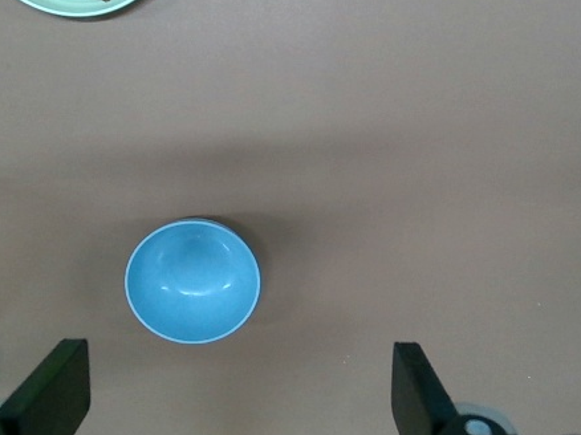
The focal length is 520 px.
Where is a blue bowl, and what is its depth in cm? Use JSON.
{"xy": [194, 275], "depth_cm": 56.1}
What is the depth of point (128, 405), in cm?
60.2
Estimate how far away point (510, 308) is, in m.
0.60
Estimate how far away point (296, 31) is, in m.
0.52
